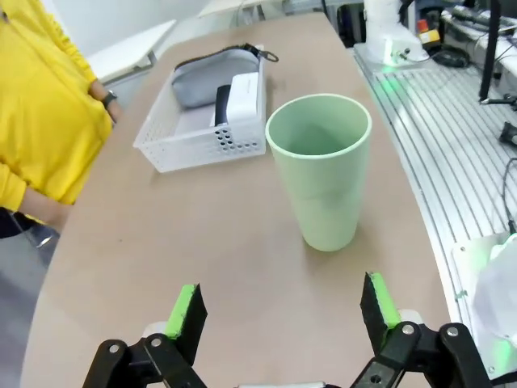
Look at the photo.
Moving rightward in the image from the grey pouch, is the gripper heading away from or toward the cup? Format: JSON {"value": "toward"}
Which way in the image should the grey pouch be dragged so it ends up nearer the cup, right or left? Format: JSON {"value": "right"}
